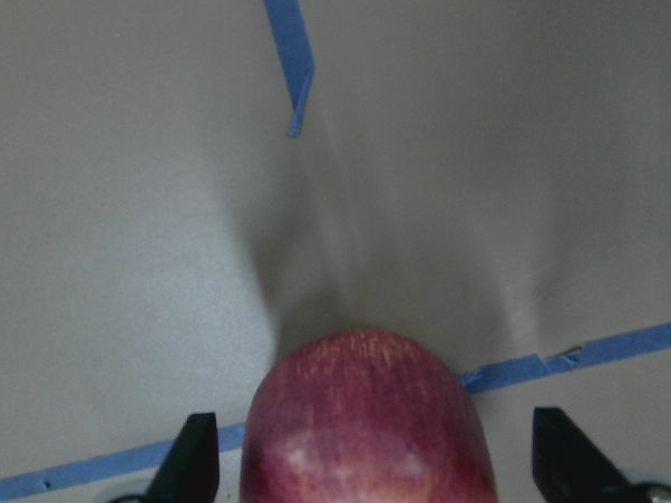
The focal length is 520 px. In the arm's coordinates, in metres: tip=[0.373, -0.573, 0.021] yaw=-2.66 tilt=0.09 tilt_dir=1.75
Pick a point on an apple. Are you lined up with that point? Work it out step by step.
Apple: pixel (367, 425)
Where the gripper would land: (369, 386)
Error right in the image ≈ -0.002 m
Error up in the image ≈ 0.018 m, ignoring height (the point only appears below the landing spot because of the viewpoint)
Image right, in the arm's axes = (cos(yaw), sin(yaw)) = (cos(-2.66), sin(-2.66)) = (-0.886, -0.463)
Image up, in the arm's axes = (-sin(yaw), cos(yaw)) = (0.463, -0.886)
Move = error right × image right + error up × image up = -0.002 × (-0.886, -0.463) + 0.018 × (0.463, -0.886) = (0.010, -0.015) m
Goal = tip + move = (0.373, -0.573) + (0.010, -0.015) = (0.383, -0.588) m
Distance to move = √(0.010² + (-0.015)²) = 0.018 m
Lined up (within 0.02 m)? 0.018 < 0.02, so yes
